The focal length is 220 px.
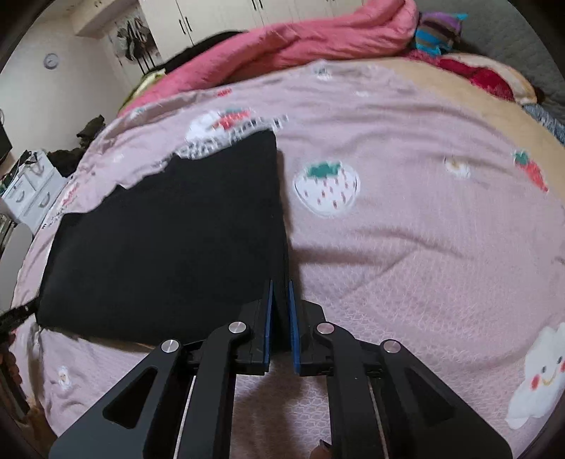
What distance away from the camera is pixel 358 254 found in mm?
137

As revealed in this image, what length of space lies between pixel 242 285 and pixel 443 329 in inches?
4.81

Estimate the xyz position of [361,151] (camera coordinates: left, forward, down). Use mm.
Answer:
(-85, 205, -85)

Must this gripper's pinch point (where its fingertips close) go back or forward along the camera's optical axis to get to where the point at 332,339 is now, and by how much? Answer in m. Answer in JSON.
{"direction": "back", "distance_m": 0.058}

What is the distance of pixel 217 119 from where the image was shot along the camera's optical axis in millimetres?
375

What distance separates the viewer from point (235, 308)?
0.12 metres

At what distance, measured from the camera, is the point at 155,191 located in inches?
9.05

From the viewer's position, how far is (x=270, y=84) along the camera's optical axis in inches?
18.48

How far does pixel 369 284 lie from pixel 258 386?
0.292 ft

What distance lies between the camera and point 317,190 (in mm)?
187

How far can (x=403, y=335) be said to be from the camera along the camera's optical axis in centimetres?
8.8

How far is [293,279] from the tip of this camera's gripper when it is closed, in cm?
1.3

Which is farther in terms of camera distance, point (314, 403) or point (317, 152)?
point (317, 152)

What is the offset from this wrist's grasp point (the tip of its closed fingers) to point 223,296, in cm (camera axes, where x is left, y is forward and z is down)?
(3.7, 0.1, 0.4)

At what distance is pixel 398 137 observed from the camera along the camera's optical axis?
20.4 centimetres

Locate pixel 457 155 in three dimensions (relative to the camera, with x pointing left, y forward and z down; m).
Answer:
(-0.196, 0.169, -0.085)

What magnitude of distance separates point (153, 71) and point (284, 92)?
1.04 metres

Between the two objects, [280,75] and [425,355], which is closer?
[425,355]

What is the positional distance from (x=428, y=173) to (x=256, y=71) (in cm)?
77.1

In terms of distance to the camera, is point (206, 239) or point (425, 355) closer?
point (425, 355)

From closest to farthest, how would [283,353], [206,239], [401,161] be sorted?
[283,353] → [206,239] → [401,161]

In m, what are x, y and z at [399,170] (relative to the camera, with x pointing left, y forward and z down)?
(-0.113, 0.178, -0.059)

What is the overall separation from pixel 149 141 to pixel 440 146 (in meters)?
0.57

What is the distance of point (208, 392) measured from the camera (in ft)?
0.15

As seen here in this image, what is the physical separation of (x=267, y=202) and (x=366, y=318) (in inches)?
4.36

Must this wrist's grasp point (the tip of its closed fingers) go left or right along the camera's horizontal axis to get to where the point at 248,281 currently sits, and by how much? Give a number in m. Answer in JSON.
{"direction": "left", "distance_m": 0.021}

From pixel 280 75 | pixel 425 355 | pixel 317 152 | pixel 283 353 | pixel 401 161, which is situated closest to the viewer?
pixel 425 355
